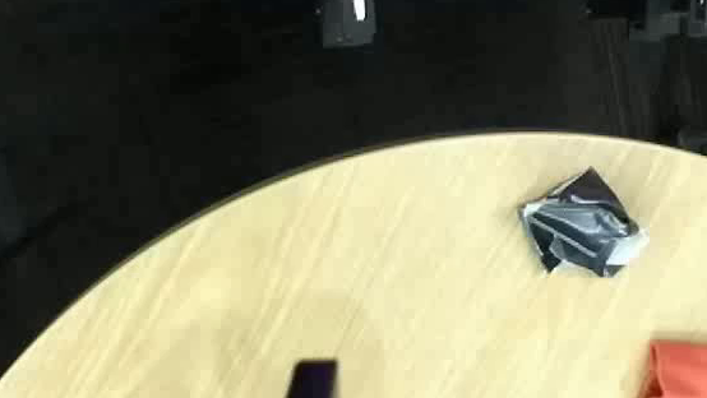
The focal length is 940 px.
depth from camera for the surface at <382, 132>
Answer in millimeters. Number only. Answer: 1345
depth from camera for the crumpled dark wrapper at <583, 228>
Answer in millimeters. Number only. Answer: 607
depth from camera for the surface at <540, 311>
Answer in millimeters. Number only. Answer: 635
